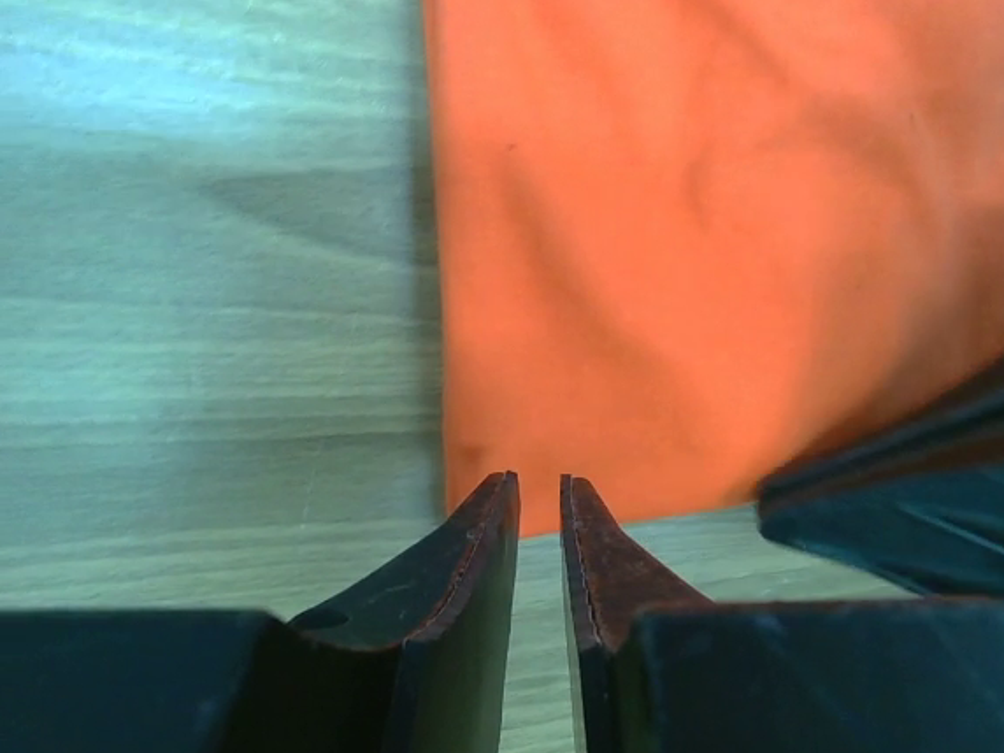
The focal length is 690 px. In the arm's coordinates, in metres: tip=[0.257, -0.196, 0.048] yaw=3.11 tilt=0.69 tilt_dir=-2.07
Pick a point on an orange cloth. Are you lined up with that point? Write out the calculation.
Orange cloth: pixel (748, 215)
Where the gripper would land if lowered vertically: (498, 443)
Offset right in the picture ≈ 0.070 m
Offset up in the picture ≈ 0.057 m
Picture right, in the arm's axes = (cos(yaw), sin(yaw)) = (cos(3.11), sin(3.11)) = (-1.000, 0.032)
Picture up, in the arm's axes = (-sin(yaw), cos(yaw)) = (-0.032, -1.000)
Move = offset right × picture right + offset up × picture up = 0.070 × (-1.000, 0.032) + 0.057 × (-0.032, -1.000) = (-0.072, -0.055) m
New position = tip + move = (0.257, -0.196) + (-0.072, -0.055) = (0.185, -0.251) m
Distance to move = √((-0.072)² + (-0.055)²) = 0.091 m
Lined up (within 0.02 m)? 0.091 ≥ 0.02, so no
